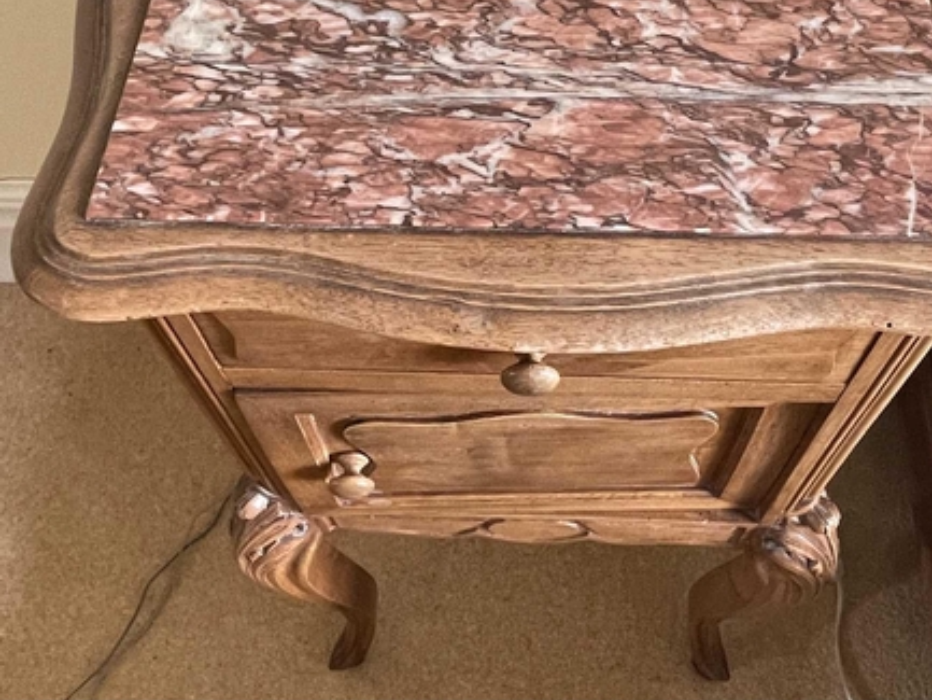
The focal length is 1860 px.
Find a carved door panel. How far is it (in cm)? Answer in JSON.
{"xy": [483, 449], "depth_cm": 100.3}
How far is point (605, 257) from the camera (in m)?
0.837
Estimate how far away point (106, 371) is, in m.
1.561
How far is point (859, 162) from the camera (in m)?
0.866
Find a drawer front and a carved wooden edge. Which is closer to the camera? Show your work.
Drawer front: at (427, 358), depth ~ 91.6 cm
Carved wooden edge: at (549, 524), depth ~ 111.2 cm
Compare the depths: 91.6 < 111.2
Answer: drawer front
